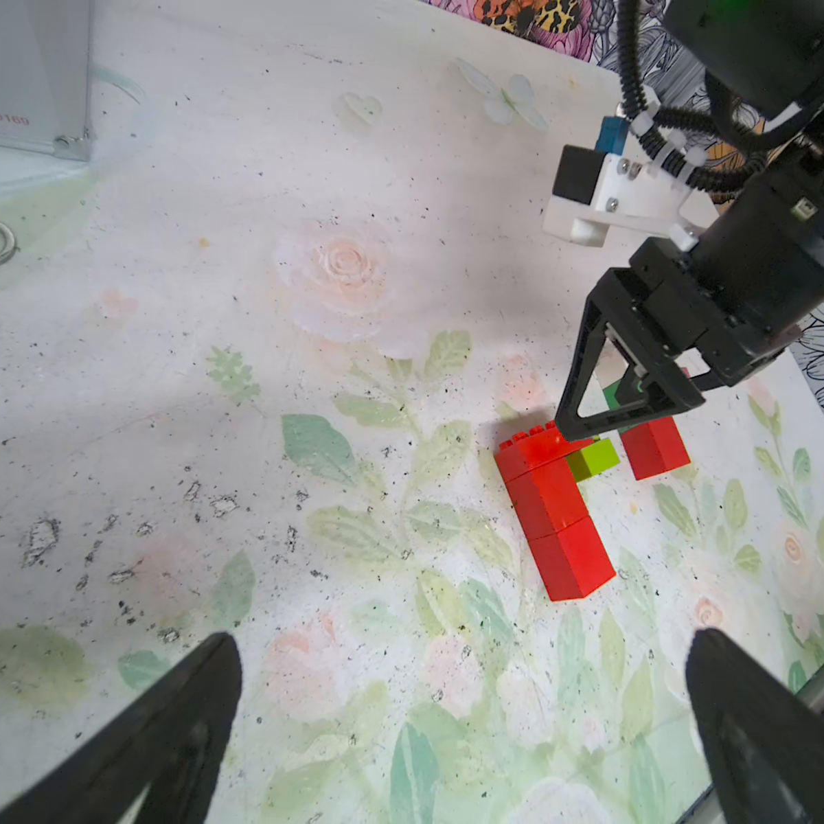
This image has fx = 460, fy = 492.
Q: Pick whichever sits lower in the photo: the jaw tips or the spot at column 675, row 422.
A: the jaw tips
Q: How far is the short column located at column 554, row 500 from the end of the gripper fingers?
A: 20.3 centimetres
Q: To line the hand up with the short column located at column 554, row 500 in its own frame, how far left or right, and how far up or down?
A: right by 5.3 centimetres, then down by 9.7 centimetres
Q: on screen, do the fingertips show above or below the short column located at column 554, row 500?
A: below
